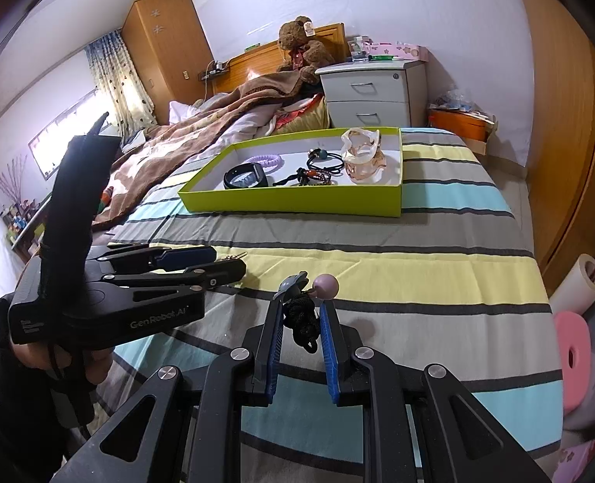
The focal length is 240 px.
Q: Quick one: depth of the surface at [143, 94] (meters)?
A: Roughly 1.883 meters.
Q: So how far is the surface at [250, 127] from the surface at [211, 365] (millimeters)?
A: Looks like 892 millimeters.
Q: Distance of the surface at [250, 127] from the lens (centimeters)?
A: About 81.3 centimeters.
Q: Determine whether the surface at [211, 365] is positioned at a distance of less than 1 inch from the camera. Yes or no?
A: no
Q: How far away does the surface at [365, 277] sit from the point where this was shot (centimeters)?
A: The depth is 16.7 centimeters.
